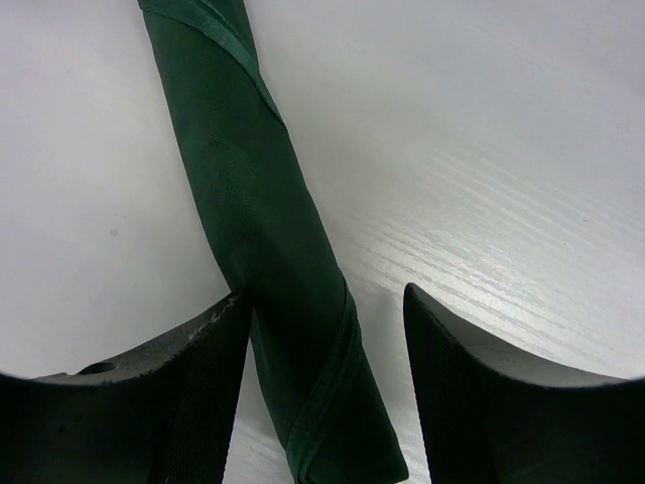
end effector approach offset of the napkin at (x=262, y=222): 19 millimetres
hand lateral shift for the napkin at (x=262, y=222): left: 23 millimetres
